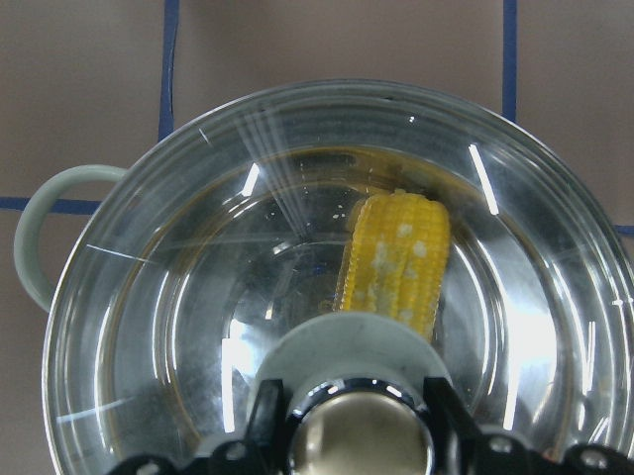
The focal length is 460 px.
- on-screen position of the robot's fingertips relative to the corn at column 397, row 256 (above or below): below
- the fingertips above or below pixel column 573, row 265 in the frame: below
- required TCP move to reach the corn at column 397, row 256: right by 1.0 in / up by 1.7 in / forward by 2.7 in
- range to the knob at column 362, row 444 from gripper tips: 1.4 in
